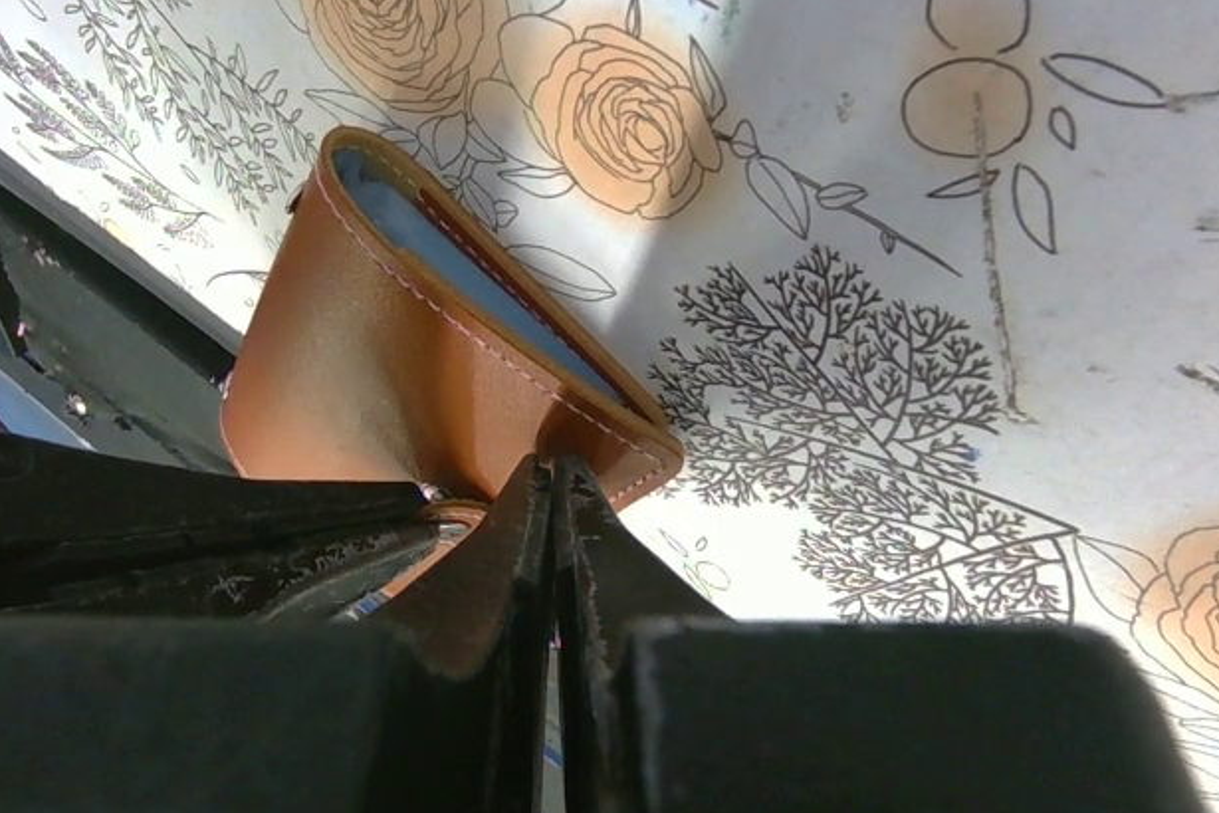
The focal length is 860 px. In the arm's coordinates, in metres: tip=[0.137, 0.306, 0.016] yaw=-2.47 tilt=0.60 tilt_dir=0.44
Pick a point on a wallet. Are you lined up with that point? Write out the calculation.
Wallet: pixel (419, 373)
Spot straight below the gripper: (595, 427)
Offset right in the picture ≈ -0.025 m
Offset up in the picture ≈ 0.015 m
Picture right, in the arm's axes = (cos(yaw), sin(yaw)) = (cos(-2.47), sin(-2.47)) = (-0.783, -0.622)
Picture up, in the arm's axes = (-sin(yaw), cos(yaw)) = (0.622, -0.783)
Move = offset right * picture right + offset up * picture up = -0.025 * (-0.783, -0.622) + 0.015 * (0.622, -0.783) = (0.029, 0.004) m
Target = tip + move = (0.137, 0.306) + (0.029, 0.004) = (0.166, 0.310) m
Length of the move = sqrt(0.029^2 + 0.004^2) = 0.029 m
Lined up (within 0.02 m)? 0.029 >= 0.02, so no
